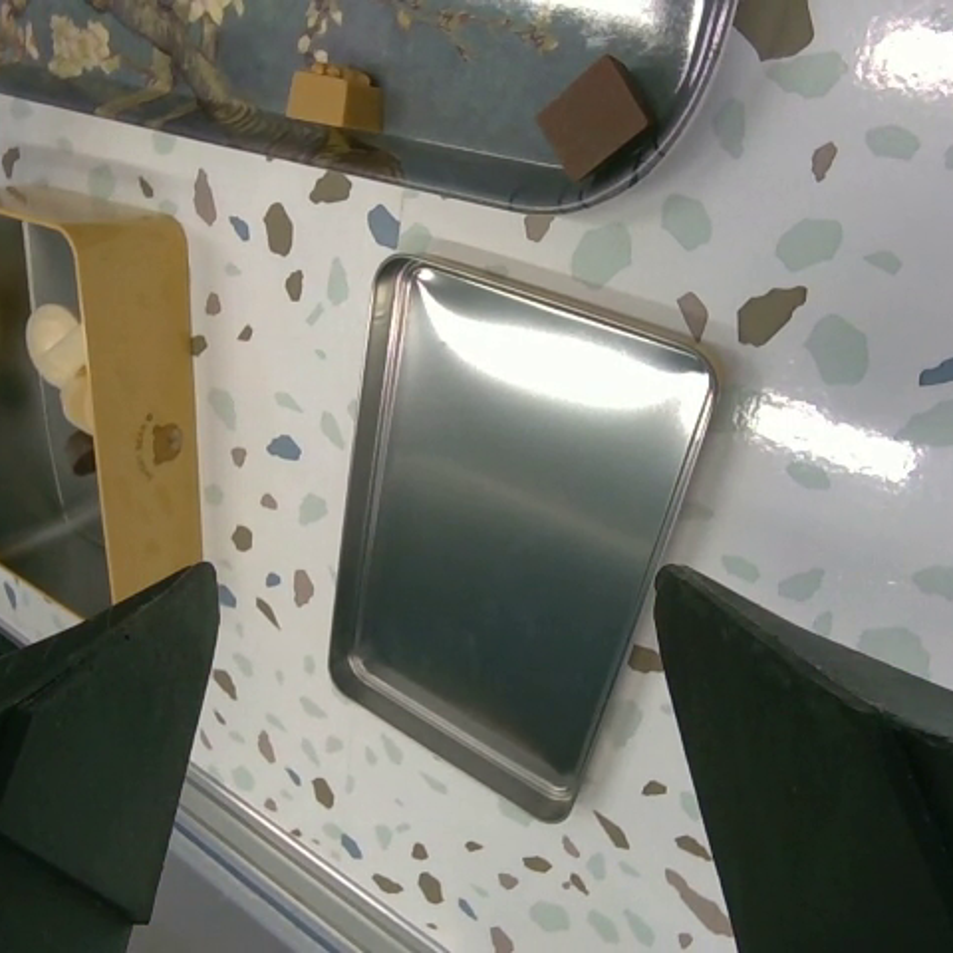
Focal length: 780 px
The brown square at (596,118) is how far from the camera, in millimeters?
194 millimeters
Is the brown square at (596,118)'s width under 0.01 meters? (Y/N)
N
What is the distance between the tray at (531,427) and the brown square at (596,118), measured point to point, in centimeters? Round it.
10 centimeters
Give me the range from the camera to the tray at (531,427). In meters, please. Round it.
0.26 meters
